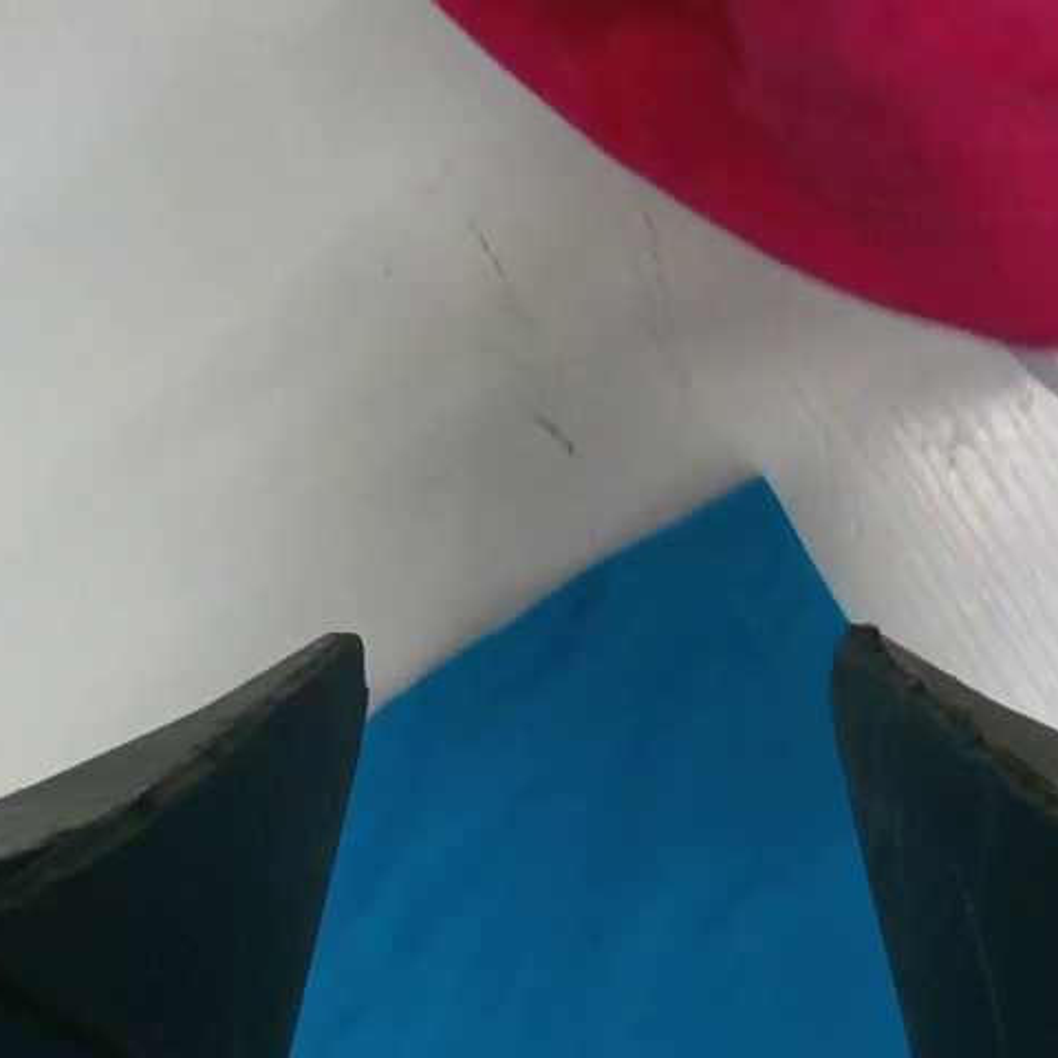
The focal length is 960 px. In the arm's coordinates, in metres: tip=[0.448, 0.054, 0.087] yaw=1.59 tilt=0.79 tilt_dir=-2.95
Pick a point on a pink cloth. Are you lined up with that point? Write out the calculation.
Pink cloth: at (992, 155)
Spot straight below the gripper: (644, 573)
Error right in the image ≈ 0.047 m
Error up in the image ≈ 0.057 m
Image right, in the arm's axes = (cos(yaw), sin(yaw)) = (cos(1.59), sin(1.59)) = (-0.019, 1.000)
Image up, in the arm's axes = (-sin(yaw), cos(yaw)) = (-1.000, -0.019)
Move = error right × image right + error up × image up = 0.047 × (-0.019, 1.000) + 0.057 × (-1.000, -0.019) = (-0.058, 0.046) m
Target = tip + move = (0.448, 0.054) + (-0.058, 0.046) = (0.390, 0.100) m
Length of the move = √((-0.058)² + 0.046²) = 0.074 m
Lined up (within 0.02 m)? 0.074 ≥ 0.02, so no
